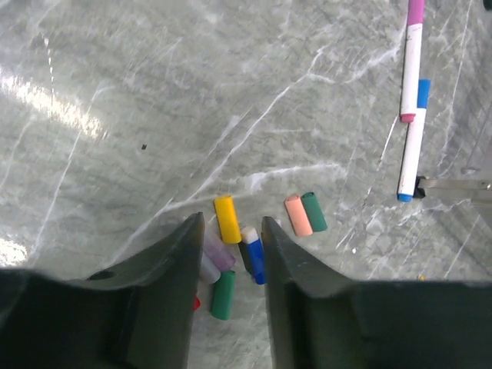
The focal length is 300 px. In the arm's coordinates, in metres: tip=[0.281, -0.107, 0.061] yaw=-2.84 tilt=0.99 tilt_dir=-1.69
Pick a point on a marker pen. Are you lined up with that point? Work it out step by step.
Marker pen: pixel (416, 128)
Where the gripper would land if lowered straight down: (195, 213)
Error right in the image: about 0.218 m
Error up in the image: about 0.074 m
Image right, in the arm's axes = (cos(yaw), sin(yaw)) = (cos(-2.84), sin(-2.84)) = (-0.955, -0.297)
Image up, in the arm's axes = (-sin(yaw), cos(yaw)) = (0.297, -0.955)
Move = error right * image right + error up * image up = 0.218 * (-0.955, -0.297) + 0.074 * (0.297, -0.955) = (-0.186, -0.135) m
Target = tip + move = (0.281, -0.107) + (-0.186, -0.135) = (0.095, -0.242) m
Length of the move = sqrt((-0.186)^2 + (-0.135)^2) = 0.230 m
Lined up (within 0.02 m)? 0.230 >= 0.02, so no
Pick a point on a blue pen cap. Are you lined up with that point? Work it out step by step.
Blue pen cap: pixel (424, 84)
Where the gripper would land if lowered straight down: (195, 213)
Error right in the image: about 0.227 m
Error up in the image: about 0.118 m
Image right, in the arm's axes = (cos(yaw), sin(yaw)) = (cos(-2.84), sin(-2.84)) = (-0.955, -0.297)
Image up, in the arm's axes = (-sin(yaw), cos(yaw)) = (0.297, -0.955)
Move = error right * image right + error up * image up = 0.227 * (-0.955, -0.297) + 0.118 * (0.297, -0.955) = (-0.182, -0.180) m
Target = tip + move = (0.281, -0.107) + (-0.182, -0.180) = (0.099, -0.287) m
Length of the move = sqrt((-0.182)^2 + (-0.180)^2) = 0.256 m
Lined up (within 0.02 m)? 0.256 >= 0.02, so no
